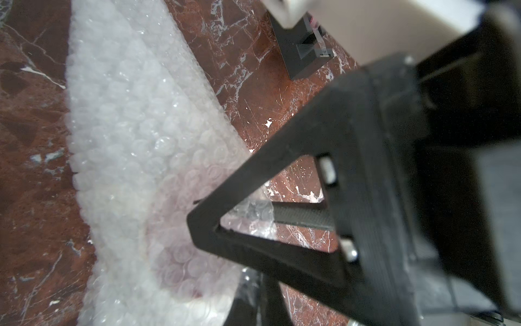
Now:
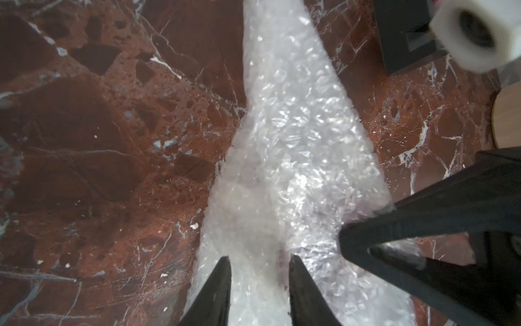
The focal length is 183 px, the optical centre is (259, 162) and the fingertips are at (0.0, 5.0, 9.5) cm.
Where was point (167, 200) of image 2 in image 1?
[54, 217]
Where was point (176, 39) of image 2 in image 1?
[55, 48]
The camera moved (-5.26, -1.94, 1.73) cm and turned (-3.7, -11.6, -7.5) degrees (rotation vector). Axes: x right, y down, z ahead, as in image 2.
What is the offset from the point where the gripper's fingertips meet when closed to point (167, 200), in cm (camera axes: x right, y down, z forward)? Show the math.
Same point in image 1: (54, 217)
Lens distortion: small
With the camera's turn undone = (54, 217) rotated by (3.7, 11.6, 7.5) degrees = (121, 176)
Disparity in x = 121 - 167 = -46 px
Pixels from centre = 121 - 259 = -138 px
Depth = (focal length * move right - pixels from centre * move ahead) / disparity = (183 * (-5.26) - (-138) * 1.73) / (-46) = (-962.58 - (-238.74)) / (-46) = -723.84 / (-46) = 15.7 cm
Right of the camera: about -7.9 cm
Down from the camera: about 3.0 cm
Offset = (right, down, depth) - fingertips = (-7.9, 3.0, 15.7) - (0.0, 5.0, 9.5) = (-7.9, -2.0, 6.2) cm
Between the fingers? no
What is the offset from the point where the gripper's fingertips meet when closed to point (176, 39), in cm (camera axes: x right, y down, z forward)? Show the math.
Same point in image 1: (55, 48)
Lens distortion: small
With the camera's turn undone = (55, 48) rotated by (3.7, 11.6, 7.5) degrees = (131, 32)
Disparity in x = 131 - 176 = -45 px
Pixels from centre = 131 - 259 = -128 px
Depth = (focal length * move right - pixels from centre * move ahead) / disparity = (183 * (-5.26) - (-128) * 1.73) / (-45) = (-962.58 - (-221.44)) / (-45) = -741.14 / (-45) = 16.5 cm
Right of the camera: about -7.5 cm
Down from the camera: about -10.4 cm
Offset = (right, down, depth) - fingertips = (-7.5, -10.4, 16.5) - (0.0, 5.0, 9.5) = (-7.5, -15.4, 7.0) cm
Between the fingers? no
